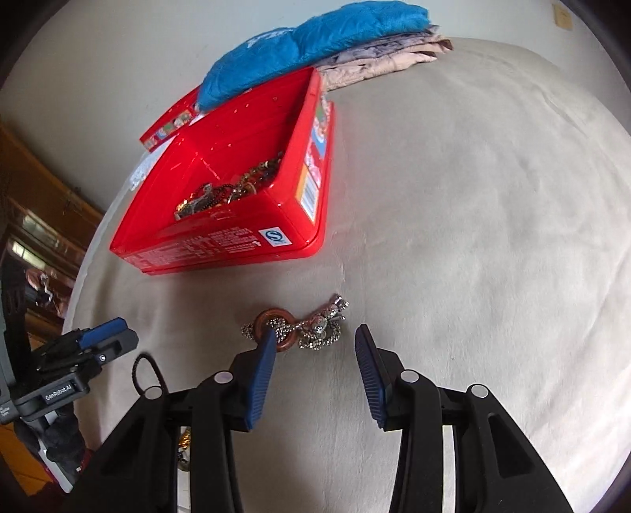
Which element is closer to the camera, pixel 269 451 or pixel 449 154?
pixel 269 451

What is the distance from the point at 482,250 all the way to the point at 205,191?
282 mm

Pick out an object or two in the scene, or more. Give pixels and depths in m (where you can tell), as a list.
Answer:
- red box (221, 246): 0.172 m
- brown ring (290, 317)

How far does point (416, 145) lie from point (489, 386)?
7.76 inches

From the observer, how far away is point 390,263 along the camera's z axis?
14.9cm

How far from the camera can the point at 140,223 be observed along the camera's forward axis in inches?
10.04

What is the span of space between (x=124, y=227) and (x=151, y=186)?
2.92 inches

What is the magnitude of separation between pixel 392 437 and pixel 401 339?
5.7 cm

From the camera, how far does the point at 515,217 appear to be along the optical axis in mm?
125

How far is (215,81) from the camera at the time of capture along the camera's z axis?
1.141 ft

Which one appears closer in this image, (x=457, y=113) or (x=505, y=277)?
(x=505, y=277)

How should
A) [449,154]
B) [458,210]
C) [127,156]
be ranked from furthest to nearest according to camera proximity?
[127,156]
[449,154]
[458,210]

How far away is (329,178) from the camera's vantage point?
0.20 metres

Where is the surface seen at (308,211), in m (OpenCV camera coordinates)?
(-0.005, -0.037, 0.153)

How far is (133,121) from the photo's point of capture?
2.074 feet

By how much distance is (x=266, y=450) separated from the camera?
0.12 metres

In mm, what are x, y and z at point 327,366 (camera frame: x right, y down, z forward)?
(7, 58, 135)

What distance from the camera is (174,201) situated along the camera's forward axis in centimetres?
31.1
